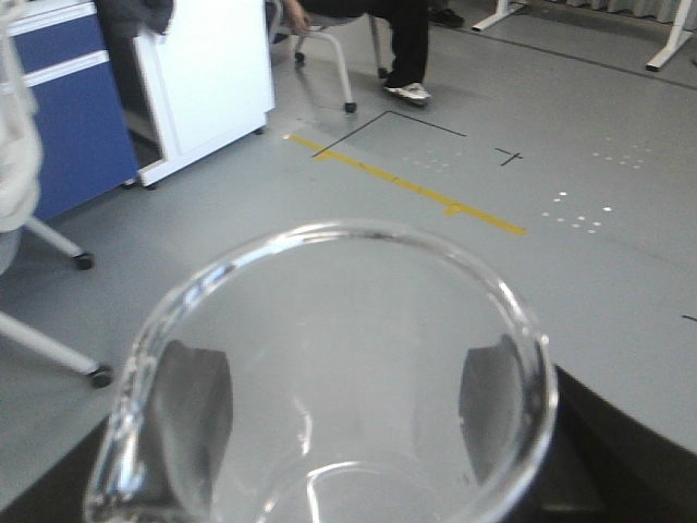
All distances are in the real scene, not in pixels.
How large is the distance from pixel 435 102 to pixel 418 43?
291 millimetres

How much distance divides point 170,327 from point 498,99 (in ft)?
8.740

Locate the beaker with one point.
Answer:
(512, 311)

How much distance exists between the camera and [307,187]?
2018 mm

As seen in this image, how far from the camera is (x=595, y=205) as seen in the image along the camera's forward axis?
1910 millimetres

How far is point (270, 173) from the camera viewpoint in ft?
6.897

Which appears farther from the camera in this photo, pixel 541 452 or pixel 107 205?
pixel 107 205

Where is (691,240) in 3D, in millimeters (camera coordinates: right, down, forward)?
(1111, -8, 1753)

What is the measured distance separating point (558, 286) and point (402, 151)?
88.6cm

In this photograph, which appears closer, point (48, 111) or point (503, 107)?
point (48, 111)

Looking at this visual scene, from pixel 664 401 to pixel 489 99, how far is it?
166.0 centimetres

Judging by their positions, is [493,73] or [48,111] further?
[493,73]

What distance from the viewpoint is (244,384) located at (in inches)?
4.71

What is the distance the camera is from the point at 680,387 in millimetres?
1327

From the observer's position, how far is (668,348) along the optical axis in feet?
4.653

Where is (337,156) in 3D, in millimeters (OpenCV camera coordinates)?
(-44, -354, 2195)

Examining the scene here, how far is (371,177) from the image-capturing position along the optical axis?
6.792 feet

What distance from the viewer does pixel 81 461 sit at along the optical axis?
3.31 inches
